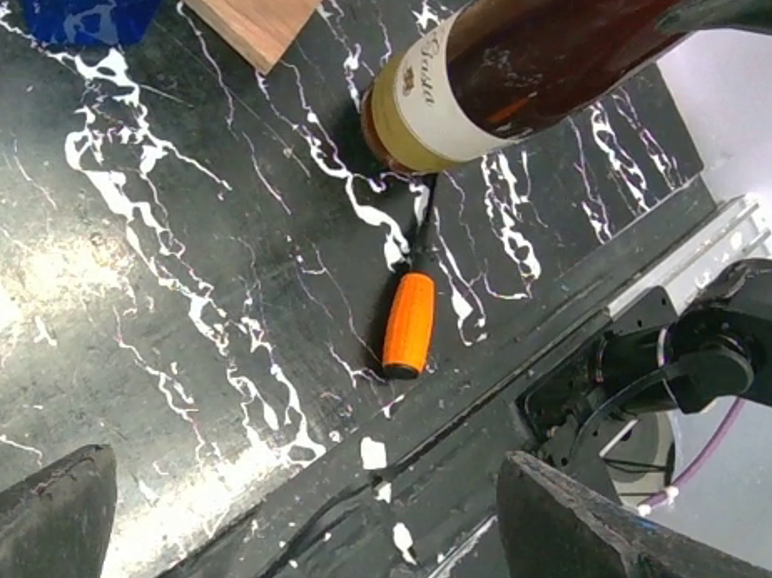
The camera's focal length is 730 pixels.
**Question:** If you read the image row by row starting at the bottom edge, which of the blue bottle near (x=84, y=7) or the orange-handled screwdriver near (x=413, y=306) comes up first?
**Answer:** the orange-handled screwdriver

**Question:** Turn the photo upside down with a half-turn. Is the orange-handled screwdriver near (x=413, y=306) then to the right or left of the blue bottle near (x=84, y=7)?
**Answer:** left

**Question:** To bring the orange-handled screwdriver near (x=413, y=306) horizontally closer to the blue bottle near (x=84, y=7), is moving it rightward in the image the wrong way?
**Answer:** yes

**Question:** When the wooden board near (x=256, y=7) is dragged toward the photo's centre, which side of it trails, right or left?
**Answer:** left

